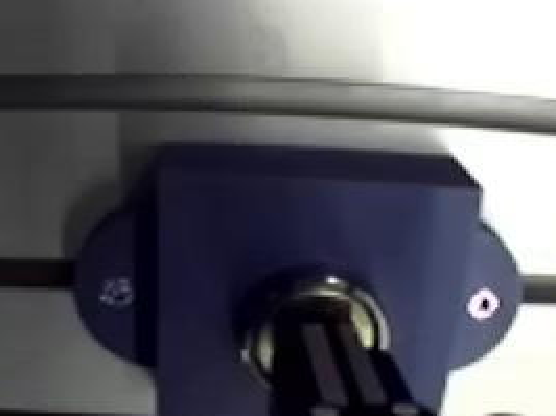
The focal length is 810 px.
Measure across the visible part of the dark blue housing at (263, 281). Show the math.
Physical size ~ 11.4 cm
Endpoints: (76, 304), (508, 252)
Size in the image = sqrt((508 - 76)**2 + (304 - 252)**2) = 435 px
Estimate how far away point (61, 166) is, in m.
0.200
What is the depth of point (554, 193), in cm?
19.9
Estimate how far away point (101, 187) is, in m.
0.202
